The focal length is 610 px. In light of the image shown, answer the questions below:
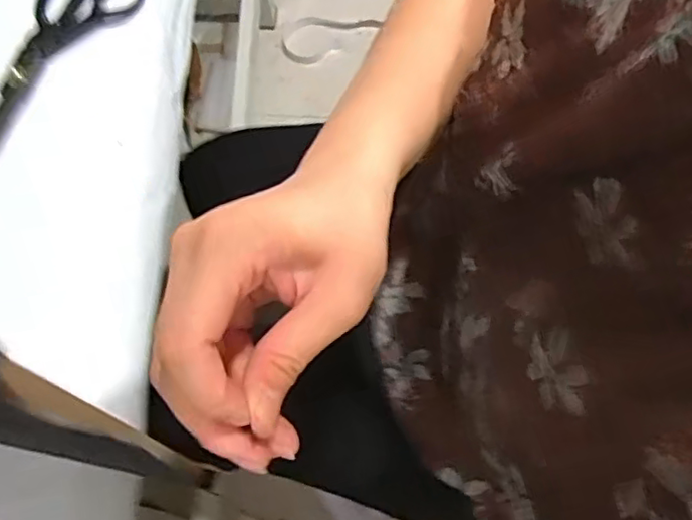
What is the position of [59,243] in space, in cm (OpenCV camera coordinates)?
(-21.9, -1.2, 47.6)

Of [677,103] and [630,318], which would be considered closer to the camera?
[677,103]

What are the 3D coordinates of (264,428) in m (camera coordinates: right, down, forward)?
(-0.029, 0.061, 0.222)

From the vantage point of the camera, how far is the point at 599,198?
22.2 centimetres

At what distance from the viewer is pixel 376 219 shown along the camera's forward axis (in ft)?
0.829

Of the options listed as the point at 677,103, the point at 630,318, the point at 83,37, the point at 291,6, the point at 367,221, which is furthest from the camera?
the point at 291,6

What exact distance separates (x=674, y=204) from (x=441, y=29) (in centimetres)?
19.8

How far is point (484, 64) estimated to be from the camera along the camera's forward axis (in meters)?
0.307

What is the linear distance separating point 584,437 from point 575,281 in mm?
58

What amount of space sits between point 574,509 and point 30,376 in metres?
0.394

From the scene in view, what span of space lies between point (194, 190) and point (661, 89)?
1.954ft

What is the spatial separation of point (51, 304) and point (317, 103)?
3.045 feet

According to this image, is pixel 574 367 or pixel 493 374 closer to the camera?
pixel 574 367

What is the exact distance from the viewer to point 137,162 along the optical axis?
0.499 metres

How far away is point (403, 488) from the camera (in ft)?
1.809

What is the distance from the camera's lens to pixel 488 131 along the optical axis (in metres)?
0.289

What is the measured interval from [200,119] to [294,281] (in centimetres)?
110.9

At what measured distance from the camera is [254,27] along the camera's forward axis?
1267mm

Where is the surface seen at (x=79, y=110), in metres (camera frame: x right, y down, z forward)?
(-0.208, -0.117, 0.484)

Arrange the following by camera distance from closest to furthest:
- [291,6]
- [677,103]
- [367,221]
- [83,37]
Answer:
1. [677,103]
2. [367,221]
3. [83,37]
4. [291,6]

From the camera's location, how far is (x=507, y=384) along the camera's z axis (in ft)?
0.852

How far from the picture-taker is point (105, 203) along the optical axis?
1.600ft

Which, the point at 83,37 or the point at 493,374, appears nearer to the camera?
the point at 493,374
